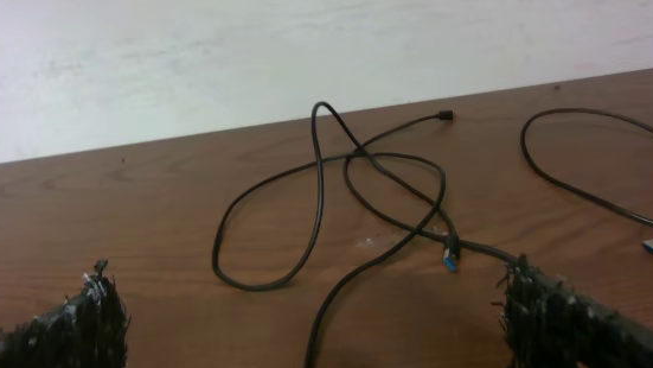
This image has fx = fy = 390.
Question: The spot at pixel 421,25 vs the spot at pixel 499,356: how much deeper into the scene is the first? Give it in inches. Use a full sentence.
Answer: In this image, the spot at pixel 421,25 is behind the spot at pixel 499,356 by roughly 11.3 in.

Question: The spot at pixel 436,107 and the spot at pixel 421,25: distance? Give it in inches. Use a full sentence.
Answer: Taking depth into account, the spot at pixel 436,107 and the spot at pixel 421,25 are 4.7 in apart.

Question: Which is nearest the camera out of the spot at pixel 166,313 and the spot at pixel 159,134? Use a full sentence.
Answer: When the spot at pixel 166,313 and the spot at pixel 159,134 are compared by distance to the camera, the closer is the spot at pixel 166,313.

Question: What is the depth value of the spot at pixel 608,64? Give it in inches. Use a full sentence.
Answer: In camera coordinates, the spot at pixel 608,64 has a depth of 23.1 in.

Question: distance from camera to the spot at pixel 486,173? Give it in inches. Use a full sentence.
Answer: The z-distance from the camera to the spot at pixel 486,173 is 16.9 in.

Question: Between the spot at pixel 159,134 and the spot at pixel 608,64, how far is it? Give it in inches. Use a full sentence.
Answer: As the crow flies, the spot at pixel 608,64 to the spot at pixel 159,134 is 27.8 in.

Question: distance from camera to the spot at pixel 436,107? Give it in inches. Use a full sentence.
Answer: From the viewpoint of this photo, the spot at pixel 436,107 is 23.0 in away.

